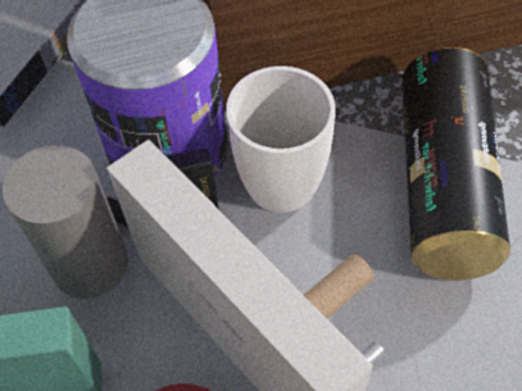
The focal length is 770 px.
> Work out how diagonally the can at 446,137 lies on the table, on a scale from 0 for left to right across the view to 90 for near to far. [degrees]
87°
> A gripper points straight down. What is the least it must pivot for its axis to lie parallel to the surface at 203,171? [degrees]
1°
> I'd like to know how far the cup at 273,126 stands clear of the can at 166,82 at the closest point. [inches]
0.3 inches
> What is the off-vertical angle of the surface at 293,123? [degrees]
7°
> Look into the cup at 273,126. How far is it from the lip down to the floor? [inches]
2.7 inches
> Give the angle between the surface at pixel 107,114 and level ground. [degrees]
90°
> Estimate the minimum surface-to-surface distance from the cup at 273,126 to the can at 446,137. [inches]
1.8 inches
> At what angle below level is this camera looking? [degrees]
58°
